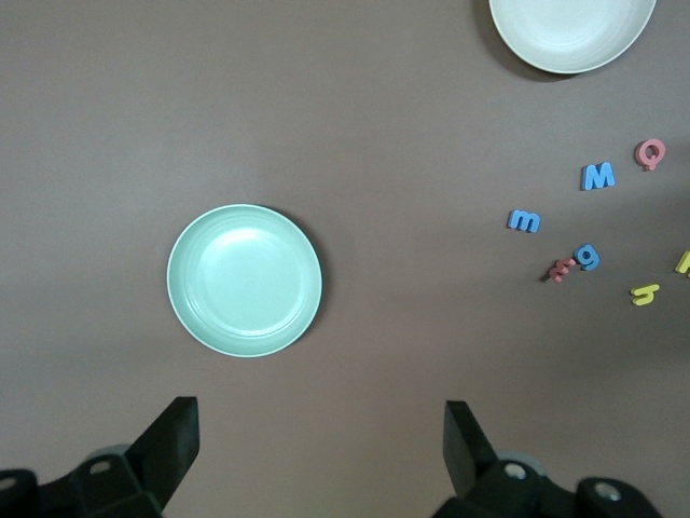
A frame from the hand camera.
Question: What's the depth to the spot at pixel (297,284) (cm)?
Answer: about 55.6 centimeters

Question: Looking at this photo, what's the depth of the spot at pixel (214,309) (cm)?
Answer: about 56.1 centimeters

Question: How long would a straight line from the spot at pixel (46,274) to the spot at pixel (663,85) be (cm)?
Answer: about 84.1 centimeters

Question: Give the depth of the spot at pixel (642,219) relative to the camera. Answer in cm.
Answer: about 55.1 centimeters

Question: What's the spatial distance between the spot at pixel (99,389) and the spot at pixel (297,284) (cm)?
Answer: about 31.9 centimeters

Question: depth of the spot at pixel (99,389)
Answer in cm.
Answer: about 58.2 centimeters

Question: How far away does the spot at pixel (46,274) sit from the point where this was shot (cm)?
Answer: about 55.7 centimeters

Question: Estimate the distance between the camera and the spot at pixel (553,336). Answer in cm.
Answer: about 57.3 centimeters

